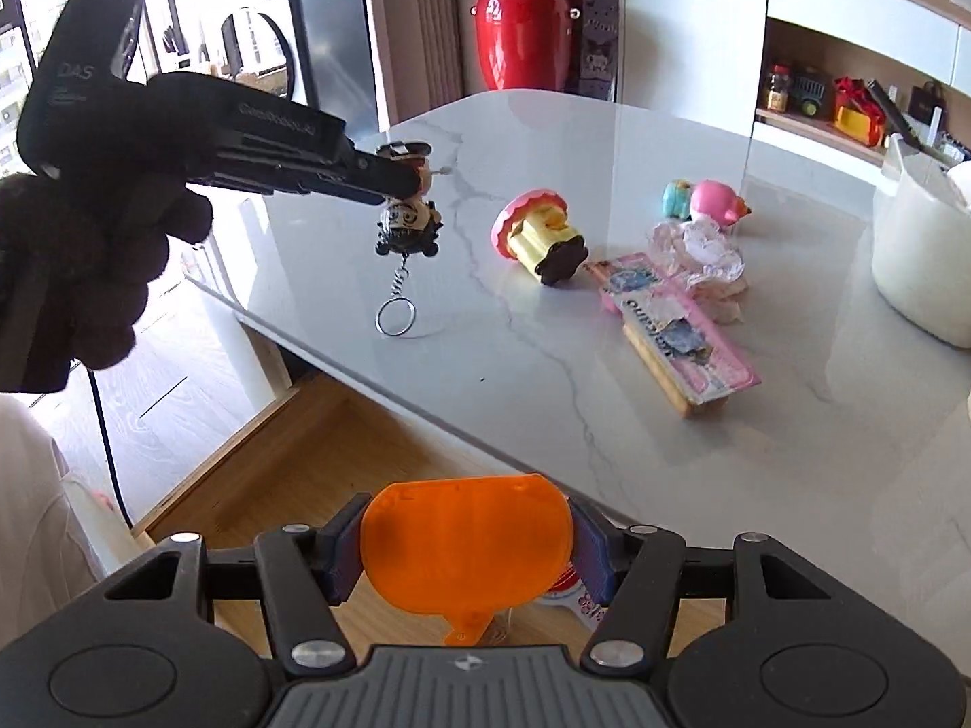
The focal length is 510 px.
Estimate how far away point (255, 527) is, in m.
0.387
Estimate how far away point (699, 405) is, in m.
0.219
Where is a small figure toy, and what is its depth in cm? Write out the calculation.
Pixel: (531, 231)
Edges: (508, 205), (577, 266)
Span in pixels = √((577 − 508)² + (266 − 205)²) = 92 px
Real span ≈ 5.7 cm
Depth = focal length × real span / span in pixels = 510 × 5.7 / 92 = 31.6 cm
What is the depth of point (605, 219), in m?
0.377
